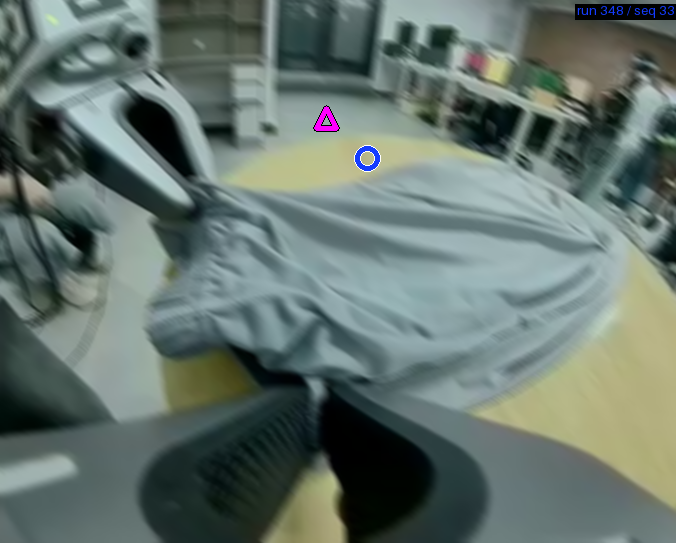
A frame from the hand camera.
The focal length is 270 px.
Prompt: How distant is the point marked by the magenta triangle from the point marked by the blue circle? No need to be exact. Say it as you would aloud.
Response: three hundred eleven centimetres

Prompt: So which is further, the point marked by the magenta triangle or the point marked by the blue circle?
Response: the point marked by the magenta triangle

